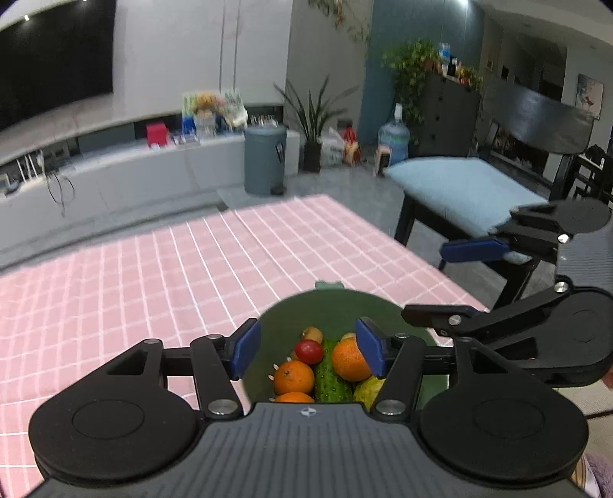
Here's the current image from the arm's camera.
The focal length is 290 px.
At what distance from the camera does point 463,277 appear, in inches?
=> about 47.0in
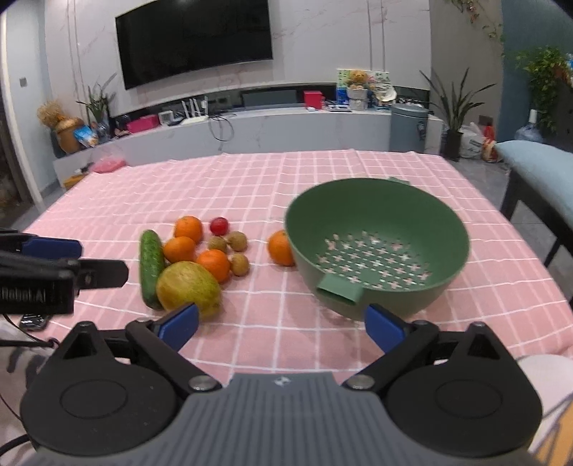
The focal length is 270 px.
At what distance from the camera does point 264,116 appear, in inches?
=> about 65.0in
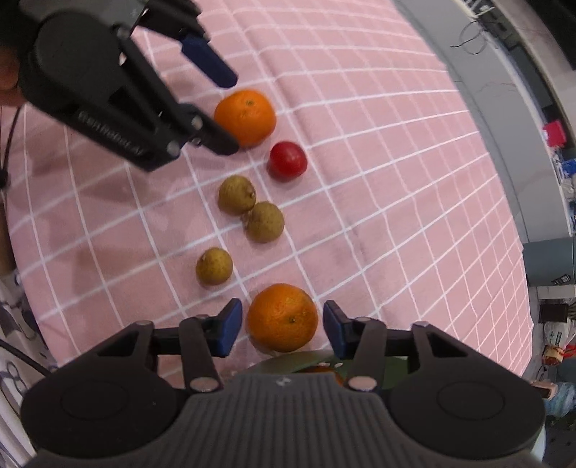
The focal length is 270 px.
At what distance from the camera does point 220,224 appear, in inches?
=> about 7.6in
